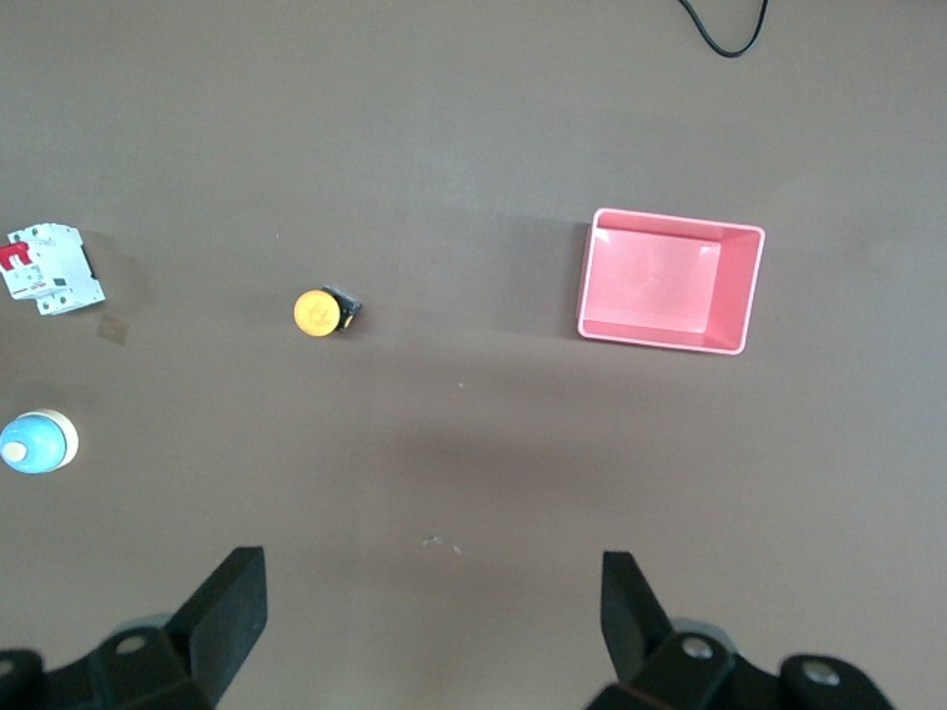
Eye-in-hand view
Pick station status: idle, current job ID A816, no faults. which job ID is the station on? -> A816
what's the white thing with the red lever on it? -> It looks like a circuit breaker.
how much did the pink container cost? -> Can't tell from the photo
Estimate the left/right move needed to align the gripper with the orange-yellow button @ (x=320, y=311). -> Left by 119 mm
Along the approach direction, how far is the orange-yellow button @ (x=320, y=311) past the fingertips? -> Roughly 332 mm
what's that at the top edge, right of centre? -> A dark cable
